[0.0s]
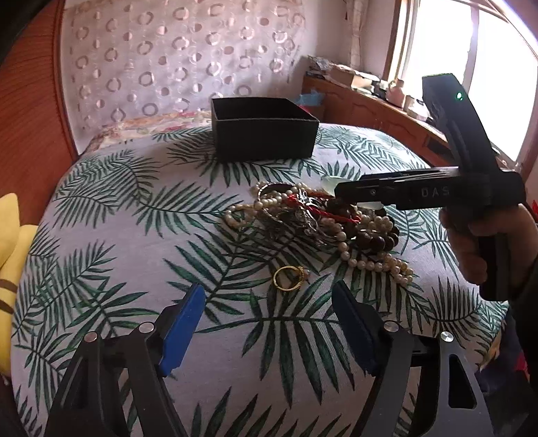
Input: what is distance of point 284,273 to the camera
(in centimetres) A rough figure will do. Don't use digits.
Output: Fifteen centimetres.
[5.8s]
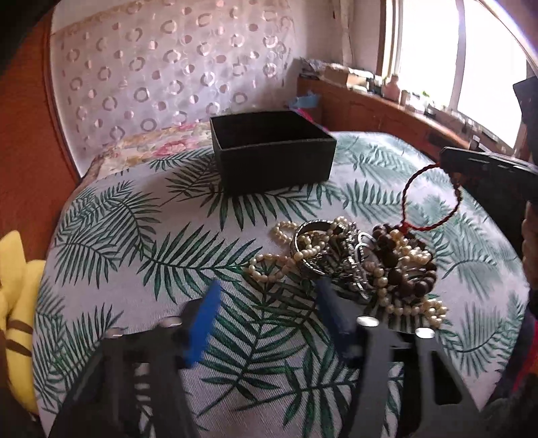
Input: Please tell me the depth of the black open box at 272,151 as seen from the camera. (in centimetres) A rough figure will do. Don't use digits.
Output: Nineteen centimetres.
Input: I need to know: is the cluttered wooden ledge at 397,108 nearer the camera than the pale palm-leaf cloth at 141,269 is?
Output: No.
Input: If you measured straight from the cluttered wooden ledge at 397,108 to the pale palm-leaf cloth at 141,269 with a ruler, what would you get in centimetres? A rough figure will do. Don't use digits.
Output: One hundred fifty-seven centimetres.
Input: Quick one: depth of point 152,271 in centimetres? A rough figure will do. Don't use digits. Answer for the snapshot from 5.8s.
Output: Fifteen centimetres.
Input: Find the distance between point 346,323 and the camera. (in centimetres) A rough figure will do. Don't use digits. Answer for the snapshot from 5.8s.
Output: Seven centimetres.
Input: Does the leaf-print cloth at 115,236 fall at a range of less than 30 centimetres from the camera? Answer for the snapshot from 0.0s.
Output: Yes.
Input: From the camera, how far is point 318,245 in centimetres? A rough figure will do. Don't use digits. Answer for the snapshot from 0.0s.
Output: Seventeen centimetres.
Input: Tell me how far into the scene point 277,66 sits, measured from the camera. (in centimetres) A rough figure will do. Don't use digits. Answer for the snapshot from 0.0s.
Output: One hundred seventy-five centimetres.
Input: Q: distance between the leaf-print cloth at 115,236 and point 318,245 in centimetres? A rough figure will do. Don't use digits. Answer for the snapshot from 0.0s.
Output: Eighteen centimetres.
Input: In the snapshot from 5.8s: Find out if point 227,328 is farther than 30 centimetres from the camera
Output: No.
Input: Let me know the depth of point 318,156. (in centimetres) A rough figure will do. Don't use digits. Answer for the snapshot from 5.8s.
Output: Twenty-one centimetres.
